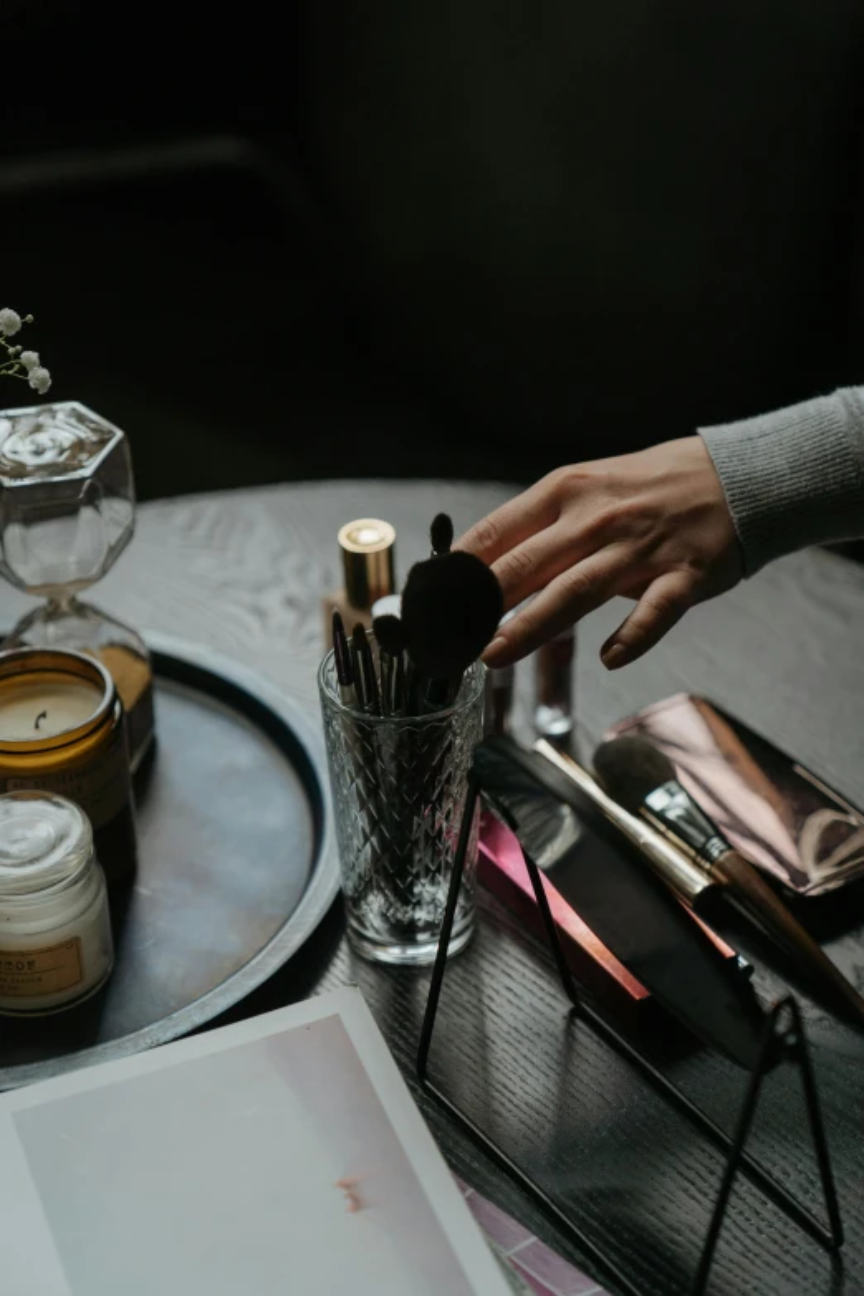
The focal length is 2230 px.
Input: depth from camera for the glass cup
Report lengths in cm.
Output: about 100.2 cm
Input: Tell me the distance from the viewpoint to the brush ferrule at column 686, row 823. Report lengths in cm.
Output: about 104.7 cm
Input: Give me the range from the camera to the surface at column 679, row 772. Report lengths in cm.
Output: about 109.8 cm
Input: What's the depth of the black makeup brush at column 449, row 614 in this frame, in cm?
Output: about 88.5 cm
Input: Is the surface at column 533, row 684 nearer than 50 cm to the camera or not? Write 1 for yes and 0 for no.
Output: 0
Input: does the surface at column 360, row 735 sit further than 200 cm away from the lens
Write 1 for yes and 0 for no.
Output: 0
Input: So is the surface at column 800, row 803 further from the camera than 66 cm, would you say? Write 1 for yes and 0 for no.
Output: 1
